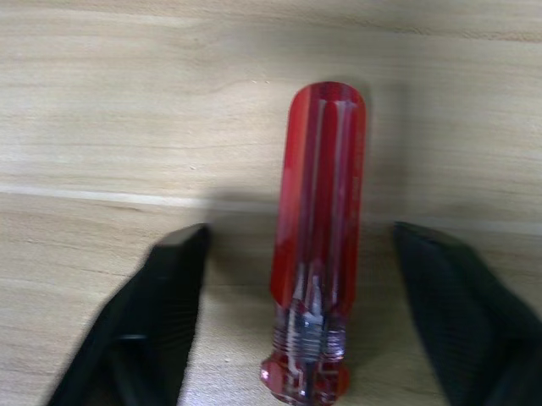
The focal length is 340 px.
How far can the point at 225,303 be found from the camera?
100mm

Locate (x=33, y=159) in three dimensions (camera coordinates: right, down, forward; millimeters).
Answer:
(-82, -16, 114)

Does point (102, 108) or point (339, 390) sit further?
point (102, 108)

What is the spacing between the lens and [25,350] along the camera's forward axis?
10.4 cm

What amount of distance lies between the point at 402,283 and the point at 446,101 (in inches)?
2.36

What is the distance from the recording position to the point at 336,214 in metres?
0.09

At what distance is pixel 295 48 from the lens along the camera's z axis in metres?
0.11

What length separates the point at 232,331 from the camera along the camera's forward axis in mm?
99

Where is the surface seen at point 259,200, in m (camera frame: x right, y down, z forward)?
(-0.003, -0.002, 0.106)

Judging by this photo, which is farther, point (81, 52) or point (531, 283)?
point (81, 52)

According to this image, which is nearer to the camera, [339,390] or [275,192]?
[339,390]

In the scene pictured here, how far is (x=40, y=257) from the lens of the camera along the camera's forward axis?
0.356 feet

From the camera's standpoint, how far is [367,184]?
0.10 m

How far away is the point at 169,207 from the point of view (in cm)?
10.8

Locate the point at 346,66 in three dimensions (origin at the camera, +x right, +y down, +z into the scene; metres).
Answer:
(0.026, -0.047, 0.111)

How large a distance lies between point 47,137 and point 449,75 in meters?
0.14

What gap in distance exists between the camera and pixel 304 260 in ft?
0.28

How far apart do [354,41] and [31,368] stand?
0.15 metres

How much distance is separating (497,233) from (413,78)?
0.06 meters

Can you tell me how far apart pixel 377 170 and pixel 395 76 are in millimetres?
33

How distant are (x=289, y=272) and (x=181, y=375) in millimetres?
35
